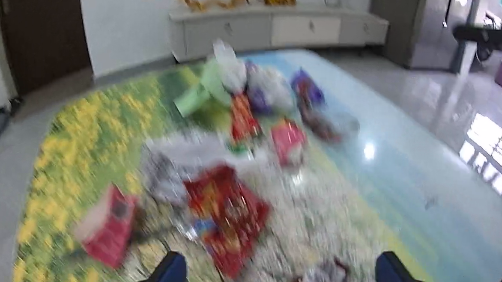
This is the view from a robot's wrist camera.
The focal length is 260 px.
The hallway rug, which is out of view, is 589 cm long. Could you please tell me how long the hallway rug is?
The hallway rug is 589 cm long.
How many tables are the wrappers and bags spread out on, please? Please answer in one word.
One
Does a 1.9 in opening suffice to grasp the object at <287, 140> across its width?
yes
Report the longest visible dimension of the object at <287, 140>. Give it in inches.
2.1
As seen in the photo, which lies farther from the camera: the red snack bag at <228, 211> or the object at <287, 140>?
object at <287, 140>
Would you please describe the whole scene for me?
A table with a colourful yellow, green and blue surface is covered with scattered wrappers and crumpled bags, several of them red. Behind it are a pale wall, a low cabinet and a shiny floor, and the image is rather blurry.
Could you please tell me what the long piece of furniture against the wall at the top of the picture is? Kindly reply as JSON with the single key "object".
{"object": "low cabinet"}
